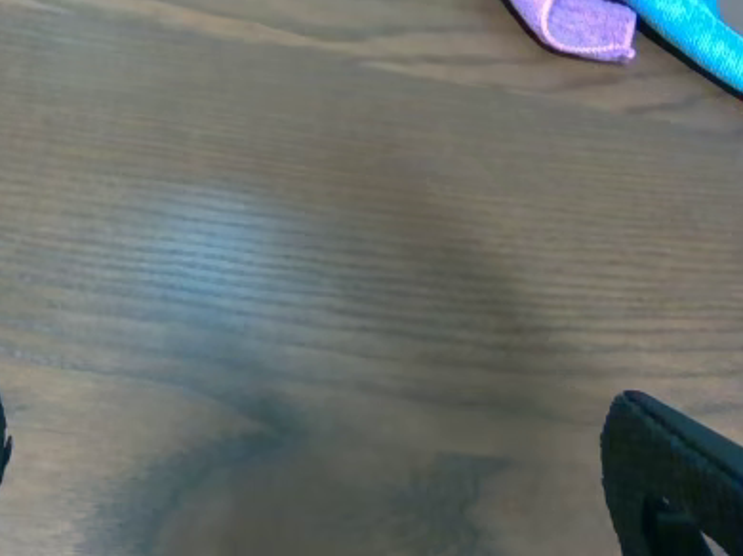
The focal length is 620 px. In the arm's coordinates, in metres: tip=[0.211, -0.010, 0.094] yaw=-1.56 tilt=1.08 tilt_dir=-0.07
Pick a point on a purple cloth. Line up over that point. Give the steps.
Purple cloth: pixel (564, 2)
Going straight down, the gripper lands at: (244, 544)
Gap right in the picture ≈ 0.156 m
Gap up in the picture ≈ 0.263 m
Picture right, in the arm's axes = (cos(yaw), sin(yaw)) = (cos(-1.56), sin(-1.56)) = (0.011, -1.000)
Picture up, in the arm's axes = (-sin(yaw), cos(yaw)) = (1.000, 0.011)
Move = gap right · picture right + gap up · picture up = 0.156 · (0.011, -1.000) + 0.263 · (1.000, 0.011) = (0.265, -0.153) m
Target = tip + move = (0.211, -0.010) + (0.265, -0.153) = (0.476, -0.163) m
Length of the move = √(0.265² + (-0.153)²) = 0.306 m
Already lined up (within 0.02 m)? 0.306 ≥ 0.02, so no
